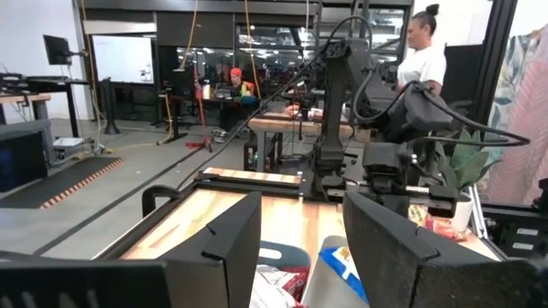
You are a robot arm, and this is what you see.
* **camera depth of the spot at 123,40:** 4.63 meters
* **camera depth of the spot at 221,30:** 4.49 meters
* **camera depth of the spot at 441,210:** 0.40 meters
* **camera depth of the spot at 209,193:** 0.81 meters
* **camera depth of the spot at 206,32:** 4.50 meters
